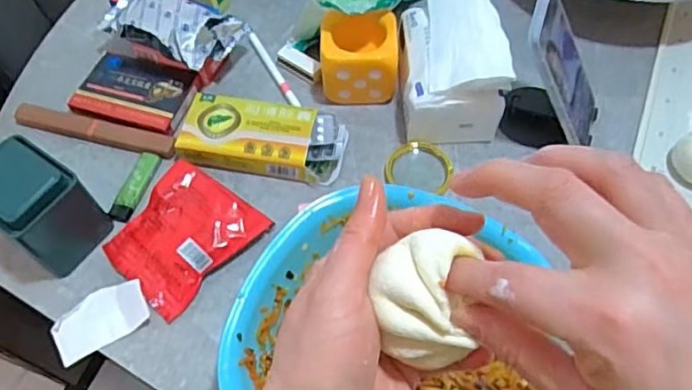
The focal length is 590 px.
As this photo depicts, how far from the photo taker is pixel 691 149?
0.606 metres

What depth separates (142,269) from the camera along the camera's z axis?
1.863 ft

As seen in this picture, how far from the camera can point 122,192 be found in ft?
2.002

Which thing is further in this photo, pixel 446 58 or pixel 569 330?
pixel 446 58

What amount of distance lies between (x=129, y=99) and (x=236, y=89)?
0.123m

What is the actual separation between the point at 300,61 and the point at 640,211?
1.749ft

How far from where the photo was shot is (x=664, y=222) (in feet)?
0.699

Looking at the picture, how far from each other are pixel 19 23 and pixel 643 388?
110.8 cm

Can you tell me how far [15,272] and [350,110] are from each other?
15.28 inches

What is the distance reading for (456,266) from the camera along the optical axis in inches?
9.79

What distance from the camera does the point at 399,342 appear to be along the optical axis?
10.24 inches

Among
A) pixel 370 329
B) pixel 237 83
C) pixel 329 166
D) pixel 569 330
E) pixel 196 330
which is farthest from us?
pixel 237 83

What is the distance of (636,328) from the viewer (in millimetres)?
195

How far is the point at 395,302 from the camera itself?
25.3 centimetres

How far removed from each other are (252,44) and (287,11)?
0.075 m

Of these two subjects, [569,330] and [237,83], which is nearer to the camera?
[569,330]

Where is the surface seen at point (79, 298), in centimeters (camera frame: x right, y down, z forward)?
(-25.8, 10.0, 56.6)

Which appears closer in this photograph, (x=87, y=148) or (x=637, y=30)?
(x=87, y=148)

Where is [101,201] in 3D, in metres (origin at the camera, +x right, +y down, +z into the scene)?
(-0.263, 0.007, 0.629)

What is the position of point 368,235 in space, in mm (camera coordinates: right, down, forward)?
(10, 18, 260)

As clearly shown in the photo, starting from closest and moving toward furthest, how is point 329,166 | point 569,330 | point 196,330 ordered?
point 569,330
point 196,330
point 329,166

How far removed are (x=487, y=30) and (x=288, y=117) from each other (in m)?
0.222

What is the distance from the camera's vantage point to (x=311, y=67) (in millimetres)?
692
